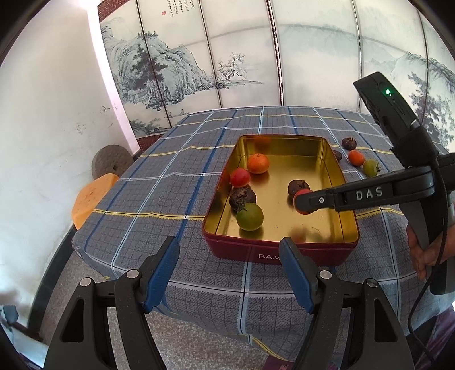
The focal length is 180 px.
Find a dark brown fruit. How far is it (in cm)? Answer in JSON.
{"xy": [242, 195], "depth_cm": 24.6}
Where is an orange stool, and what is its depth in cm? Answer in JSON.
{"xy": [90, 195], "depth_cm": 68.6}
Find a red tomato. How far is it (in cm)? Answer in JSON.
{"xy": [241, 178], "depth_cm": 28.2}
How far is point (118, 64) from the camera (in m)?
1.01
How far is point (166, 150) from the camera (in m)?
0.47
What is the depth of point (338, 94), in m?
0.75
